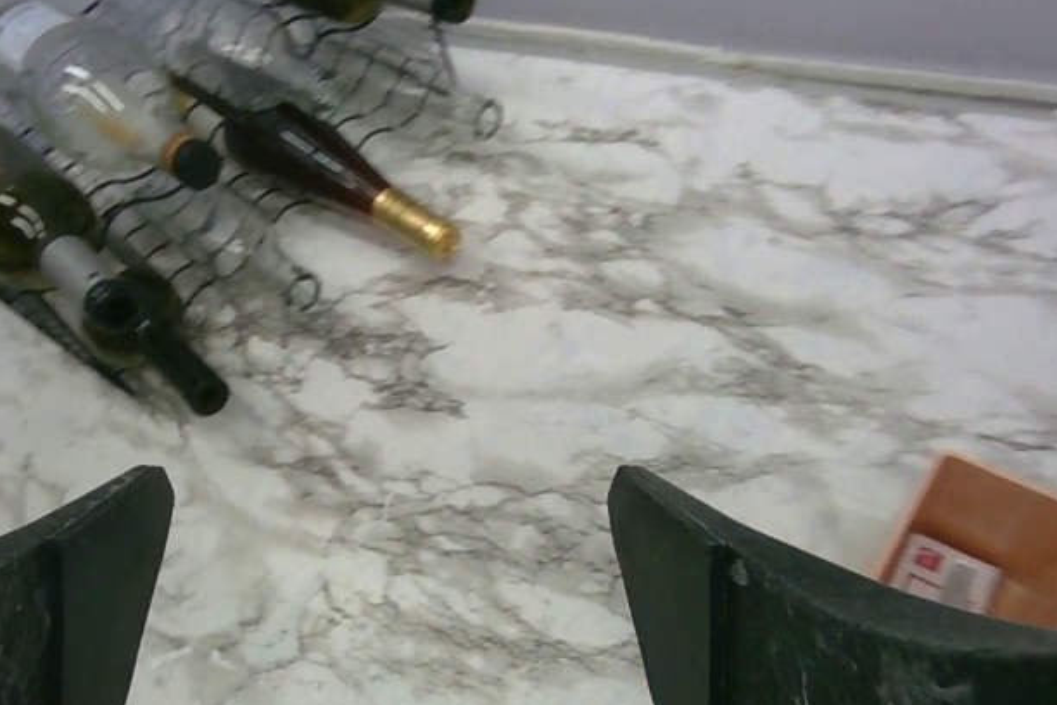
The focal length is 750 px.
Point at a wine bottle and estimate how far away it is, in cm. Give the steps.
Position in the image: (66, 69)
Edge pixels: (59, 146), (143, 52)
Size in the image = sqrt((143 - 59)**2 + (146 - 52)**2) = 126 px
Actual size ~ 8.2 cm
Depth = focal length * actual size / size in the image = 750 * 8.2 / 126 = 48.8 cm
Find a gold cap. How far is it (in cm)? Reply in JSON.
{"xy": [401, 216], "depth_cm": 51.9}
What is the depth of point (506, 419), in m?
0.472
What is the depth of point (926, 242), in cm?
45.3
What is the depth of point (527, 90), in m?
0.616
